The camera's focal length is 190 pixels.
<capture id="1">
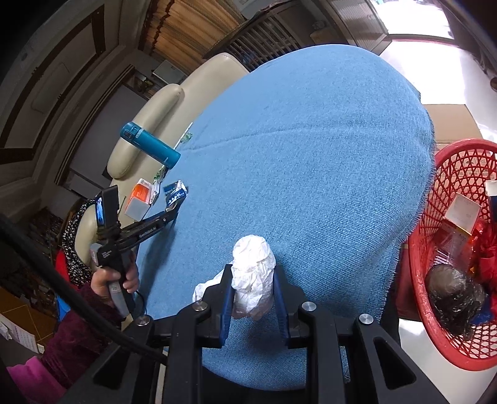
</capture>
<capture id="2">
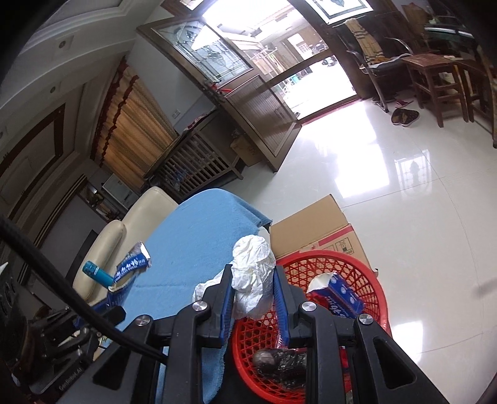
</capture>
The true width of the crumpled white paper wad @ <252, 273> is 1 in.
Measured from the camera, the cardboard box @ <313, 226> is 19 in away.
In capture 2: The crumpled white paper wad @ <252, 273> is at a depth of 4 in.
